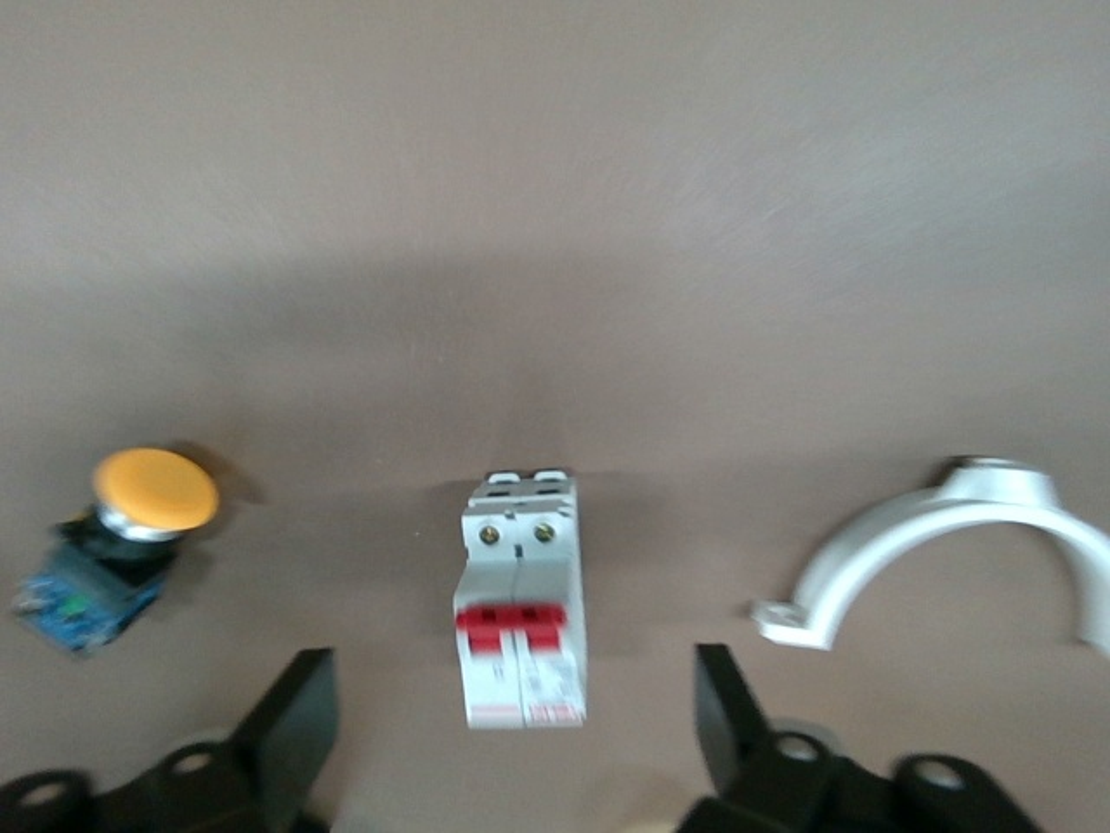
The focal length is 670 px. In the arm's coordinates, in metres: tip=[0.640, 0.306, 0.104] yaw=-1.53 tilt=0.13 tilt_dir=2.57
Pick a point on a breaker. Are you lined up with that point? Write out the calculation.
Breaker: pixel (517, 597)
Where the gripper would land: (532, 586)
Error right in the image ≈ -0.004 m
Error up in the image ≈ -0.003 m
Image right, in the arm's axes = (cos(yaw), sin(yaw)) = (cos(-1.53), sin(-1.53)) = (0.041, -0.999)
Image up, in the arm's axes = (-sin(yaw), cos(yaw)) = (0.999, 0.041)
Move = error right × image right + error up × image up = -0.004 × (0.041, -0.999) + (-0.003) × (0.999, 0.041) = (-0.003, 0.004) m
Target = tip + move = (0.640, 0.306) + (-0.003, 0.004) = (0.637, 0.310) m
Length of the move = √((-0.003)² + 0.004²) = 0.005 m
Lined up (within 0.02 m)? 0.005 < 0.02, so yes
